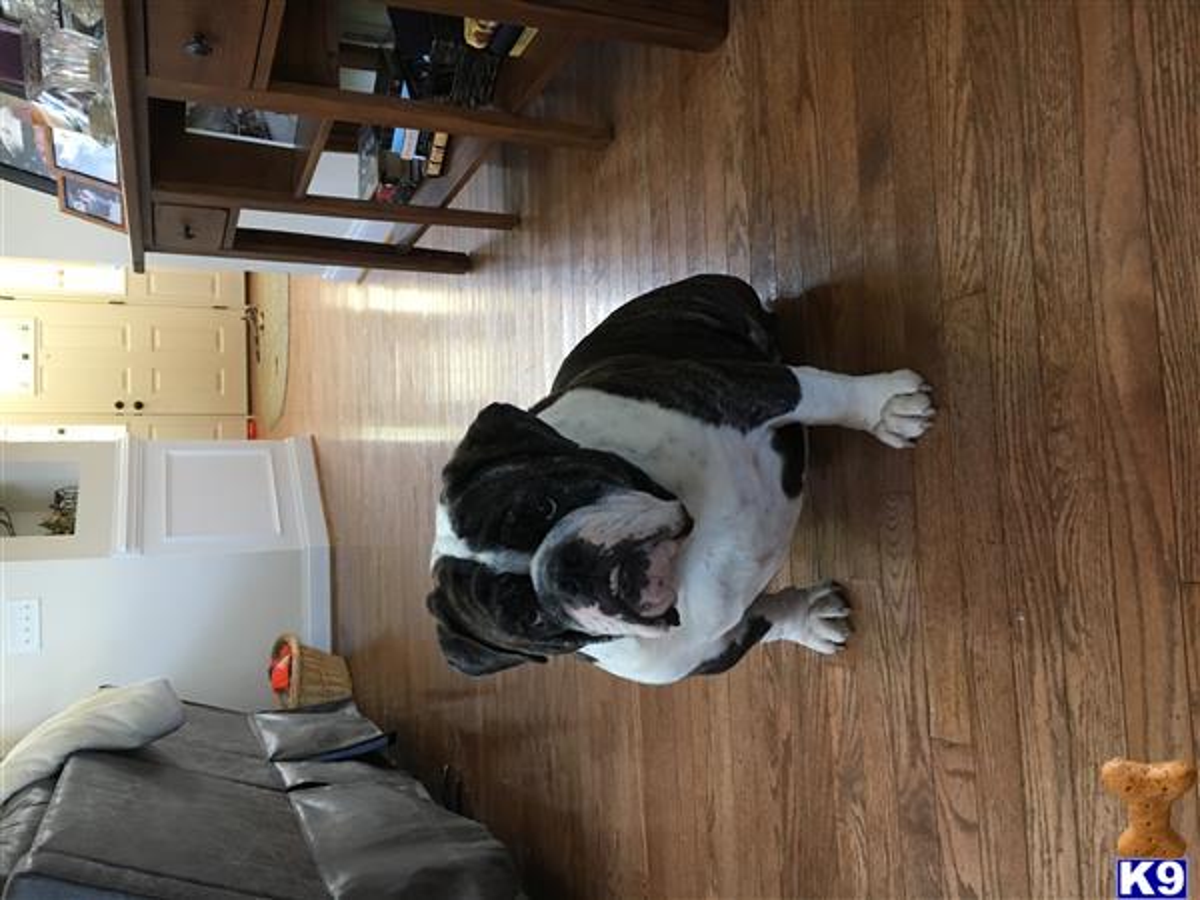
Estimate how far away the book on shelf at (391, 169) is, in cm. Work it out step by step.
Endpoints: (391, 128), (391, 202)
Physical span ~ 21.3 cm
Apparent span = 202 - 128 = 74 px
Focal length ~ 970 px
Depth = focal length * physical span / apparent span = 970 * 21.3 / 74 = 279.2 cm
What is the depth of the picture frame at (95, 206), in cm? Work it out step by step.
Endpoints: (56, 188), (124, 211)
Physical span ~ 16.9 cm
Apparent span = sqrt((124 - 56)**2 + (211 - 188)**2) = 72 px
Depth = focal length * physical span / apparent span = 970 * 16.9 / 72 = 227.7 cm
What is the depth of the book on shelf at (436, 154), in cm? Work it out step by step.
Endpoints: (441, 132), (432, 178)
Physical span ~ 12.8 cm
Apparent span = sqrt((441 - 432)**2 + (178 - 132)**2) = 47 px
Depth = focal length * physical span / apparent span = 970 * 12.8 / 47 = 264.2 cm
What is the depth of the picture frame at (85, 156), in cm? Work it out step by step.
Endpoints: (52, 147), (118, 165)
Physical span ~ 14.9 cm
Apparent span = sqrt((118 - 52)**2 + (165 - 147)**2) = 68 px
Depth = focal length * physical span / apparent span = 970 * 14.9 / 68 = 212.5 cm
